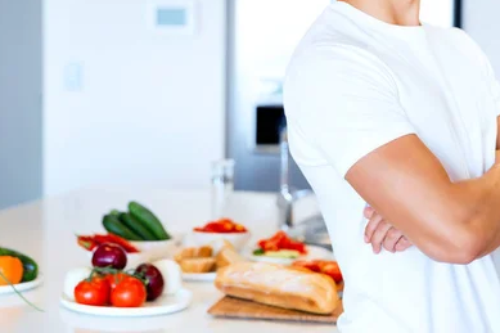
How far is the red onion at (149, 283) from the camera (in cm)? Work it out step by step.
Opposite edges: (141, 263), (158, 297)
True span ≈ 8.0 cm
Span in the image = √((158 - 141)² + (297 - 263)²) = 38 px
Focal length ≈ 990 px
Distance from the camera = focal length × true span / span in the image = 990 × 8.0 / 38 = 208.4 cm
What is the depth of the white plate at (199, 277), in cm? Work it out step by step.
Opposite edges: (182, 276), (215, 276)
True span ≈ 8.0 cm
Span in the image = 215 - 182 = 33 px
Distance from the camera = focal length × true span / span in the image = 990 × 8.0 / 33 = 240.0 cm
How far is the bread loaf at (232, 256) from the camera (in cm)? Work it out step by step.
Opposite edges: (217, 269), (245, 259)
True span ≈ 7.2 cm
Span in the image = √((245 - 217)² + (269 - 259)²) = 30 px
Distance from the camera = focal length × true span / span in the image = 990 × 7.2 / 30 = 237.6 cm
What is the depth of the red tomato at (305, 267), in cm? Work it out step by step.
Opposite edges: (290, 265), (317, 267)
True span ≈ 6.3 cm
Span in the image = √((317 - 290)² + (267 - 265)²) = 27 px
Distance from the camera = focal length × true span / span in the image = 990 × 6.3 / 27 = 231.0 cm
